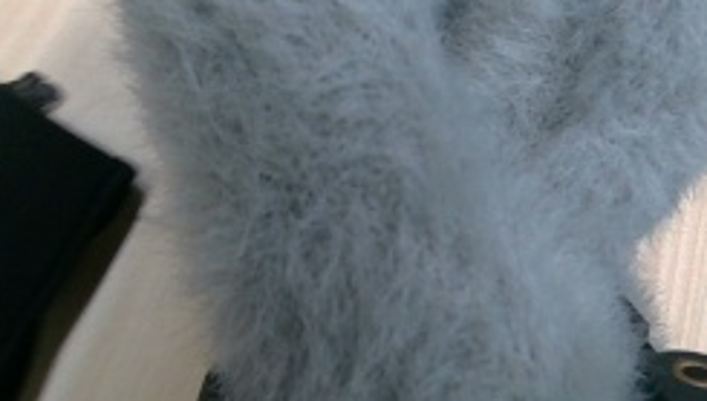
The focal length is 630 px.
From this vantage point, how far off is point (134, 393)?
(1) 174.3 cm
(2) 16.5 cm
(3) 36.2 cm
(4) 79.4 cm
2
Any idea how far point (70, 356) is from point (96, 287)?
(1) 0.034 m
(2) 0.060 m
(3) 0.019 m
3
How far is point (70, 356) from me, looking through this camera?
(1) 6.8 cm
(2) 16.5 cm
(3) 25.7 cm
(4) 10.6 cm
2
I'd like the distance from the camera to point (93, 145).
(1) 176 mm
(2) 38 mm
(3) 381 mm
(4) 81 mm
1
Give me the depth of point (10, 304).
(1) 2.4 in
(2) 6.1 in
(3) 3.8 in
2
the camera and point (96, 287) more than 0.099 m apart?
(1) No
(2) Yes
2
